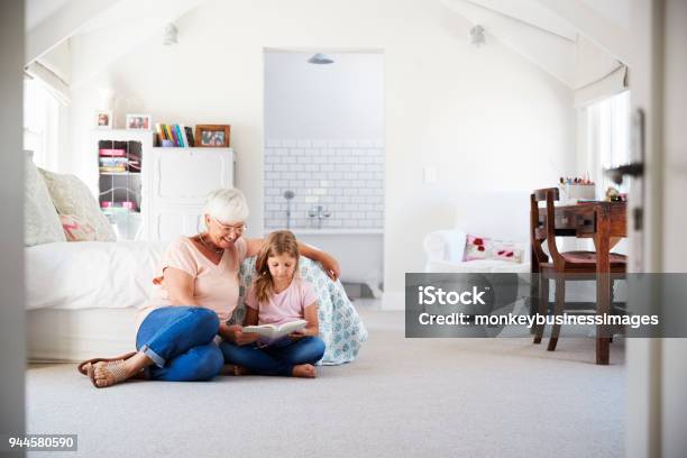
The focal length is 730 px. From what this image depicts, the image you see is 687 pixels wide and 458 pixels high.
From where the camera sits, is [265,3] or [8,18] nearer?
[8,18]

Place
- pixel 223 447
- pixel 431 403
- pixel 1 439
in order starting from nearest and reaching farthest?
pixel 1 439 → pixel 223 447 → pixel 431 403

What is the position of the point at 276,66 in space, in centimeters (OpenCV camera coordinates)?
(-75, -181, 820)

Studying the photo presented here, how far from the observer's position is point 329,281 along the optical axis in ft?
11.3

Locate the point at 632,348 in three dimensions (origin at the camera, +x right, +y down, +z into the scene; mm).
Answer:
(523, 216, 1327)

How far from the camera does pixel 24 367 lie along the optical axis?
1131 millimetres

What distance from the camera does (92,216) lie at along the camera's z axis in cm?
433

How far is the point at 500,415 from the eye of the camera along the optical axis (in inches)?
96.3

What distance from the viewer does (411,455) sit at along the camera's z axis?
197 cm

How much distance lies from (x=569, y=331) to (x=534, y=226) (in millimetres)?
765

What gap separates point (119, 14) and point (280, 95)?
2881 mm

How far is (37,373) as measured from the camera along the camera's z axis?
319 centimetres

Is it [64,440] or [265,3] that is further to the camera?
[265,3]

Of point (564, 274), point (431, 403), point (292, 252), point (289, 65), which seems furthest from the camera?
point (289, 65)

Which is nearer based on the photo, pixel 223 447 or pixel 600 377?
pixel 223 447

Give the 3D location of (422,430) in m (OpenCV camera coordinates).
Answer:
(0.24, 0.62, 2.24)

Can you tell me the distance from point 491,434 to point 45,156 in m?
4.46

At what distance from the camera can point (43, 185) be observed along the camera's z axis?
12.7 feet

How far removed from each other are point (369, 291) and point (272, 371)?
13.2 feet

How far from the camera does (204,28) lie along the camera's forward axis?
6.00m

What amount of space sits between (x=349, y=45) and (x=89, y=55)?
6.80 ft

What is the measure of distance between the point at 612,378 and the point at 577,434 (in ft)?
3.27

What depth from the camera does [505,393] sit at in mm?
2818
